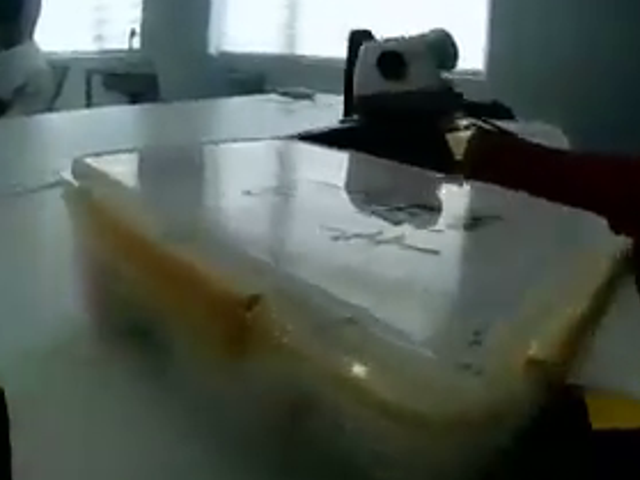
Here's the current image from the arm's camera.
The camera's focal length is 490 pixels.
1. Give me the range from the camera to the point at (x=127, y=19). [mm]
3190mm
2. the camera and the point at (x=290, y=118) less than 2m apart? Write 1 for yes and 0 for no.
1
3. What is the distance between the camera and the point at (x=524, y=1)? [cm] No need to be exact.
208cm
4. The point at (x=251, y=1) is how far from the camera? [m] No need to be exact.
2.78m
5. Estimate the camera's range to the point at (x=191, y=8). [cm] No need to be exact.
291cm
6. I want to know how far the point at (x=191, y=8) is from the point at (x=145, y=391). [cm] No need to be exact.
324cm
